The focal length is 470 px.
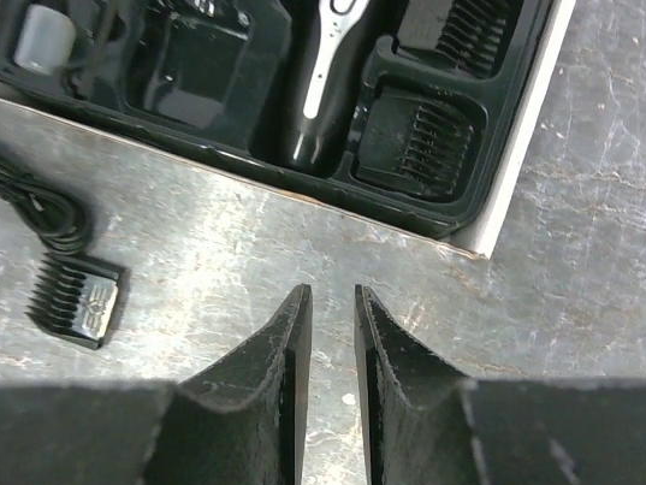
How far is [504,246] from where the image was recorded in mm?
266

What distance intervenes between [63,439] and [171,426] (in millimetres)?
11

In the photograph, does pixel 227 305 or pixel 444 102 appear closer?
pixel 444 102

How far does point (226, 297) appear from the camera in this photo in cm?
28.1

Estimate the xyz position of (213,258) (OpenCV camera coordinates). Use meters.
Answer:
(-0.065, 0.009, 0.281)

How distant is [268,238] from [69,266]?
0.119m

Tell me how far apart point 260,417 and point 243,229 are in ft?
0.696

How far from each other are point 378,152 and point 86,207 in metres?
0.177

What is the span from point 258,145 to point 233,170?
0.017 m

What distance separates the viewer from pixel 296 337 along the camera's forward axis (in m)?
0.118

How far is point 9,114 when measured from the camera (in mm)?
291

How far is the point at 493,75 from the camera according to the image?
214mm

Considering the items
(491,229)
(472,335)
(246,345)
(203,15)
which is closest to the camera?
(246,345)

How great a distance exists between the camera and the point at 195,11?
9.37 inches

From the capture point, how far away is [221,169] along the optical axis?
0.229 meters

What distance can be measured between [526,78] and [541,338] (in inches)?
5.67

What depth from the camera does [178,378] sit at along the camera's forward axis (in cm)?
28.3

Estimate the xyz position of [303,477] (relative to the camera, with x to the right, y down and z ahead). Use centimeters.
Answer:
(-1.1, 13.7, 27.7)

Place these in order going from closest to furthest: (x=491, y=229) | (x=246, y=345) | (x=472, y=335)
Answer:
(x=246, y=345), (x=491, y=229), (x=472, y=335)

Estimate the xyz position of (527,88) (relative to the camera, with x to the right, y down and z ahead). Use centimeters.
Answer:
(9.5, -7.1, 21.2)

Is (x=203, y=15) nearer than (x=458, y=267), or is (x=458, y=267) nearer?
(x=203, y=15)

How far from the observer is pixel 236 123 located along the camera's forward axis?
0.740ft

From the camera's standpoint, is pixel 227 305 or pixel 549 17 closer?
pixel 549 17
